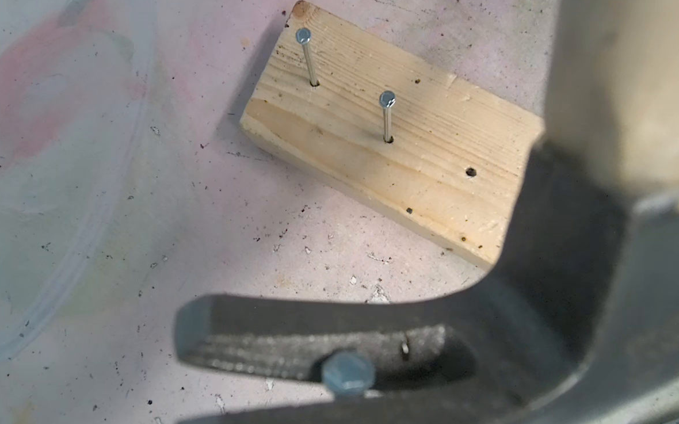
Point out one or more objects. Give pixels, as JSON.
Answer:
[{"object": "nail", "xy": [349, 373]}]

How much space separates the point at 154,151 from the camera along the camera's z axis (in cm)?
27.5

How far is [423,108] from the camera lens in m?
0.221

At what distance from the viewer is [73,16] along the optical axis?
0.965 feet

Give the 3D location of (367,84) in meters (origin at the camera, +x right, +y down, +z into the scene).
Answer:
(0.015, -0.065, 0.226)

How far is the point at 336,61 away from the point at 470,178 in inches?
3.86

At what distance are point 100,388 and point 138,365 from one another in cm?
3.1

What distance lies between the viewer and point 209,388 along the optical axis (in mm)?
250

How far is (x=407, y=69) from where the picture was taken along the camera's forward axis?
0.225 m

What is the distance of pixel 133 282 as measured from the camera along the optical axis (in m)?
0.265

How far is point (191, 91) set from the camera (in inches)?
10.95

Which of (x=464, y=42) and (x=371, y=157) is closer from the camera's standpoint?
(x=371, y=157)

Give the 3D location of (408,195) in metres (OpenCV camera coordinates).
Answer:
(0.038, -0.007, 0.216)

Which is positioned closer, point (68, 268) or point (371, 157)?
point (371, 157)

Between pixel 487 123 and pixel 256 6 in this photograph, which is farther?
pixel 256 6

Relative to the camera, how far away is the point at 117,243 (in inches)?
10.60

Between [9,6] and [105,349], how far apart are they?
24.7 centimetres

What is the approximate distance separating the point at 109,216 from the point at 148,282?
0.052m
